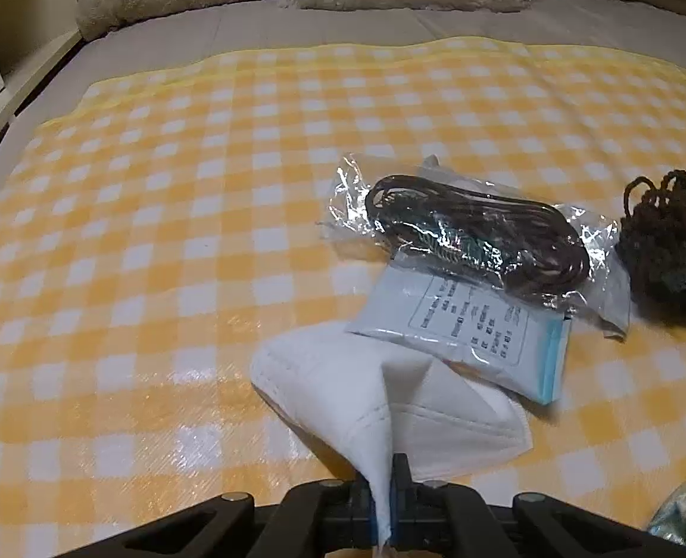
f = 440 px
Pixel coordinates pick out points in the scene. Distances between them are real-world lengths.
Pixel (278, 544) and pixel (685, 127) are 492 mm apart.
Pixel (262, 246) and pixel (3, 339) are 165 mm apart.
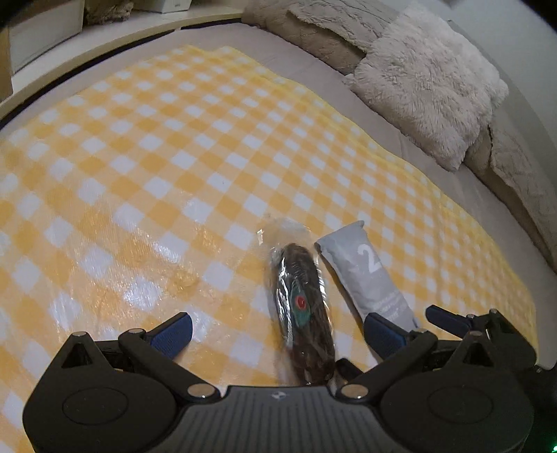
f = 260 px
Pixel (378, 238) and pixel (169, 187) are 232 mm apart.
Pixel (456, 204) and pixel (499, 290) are 200 mm apart.
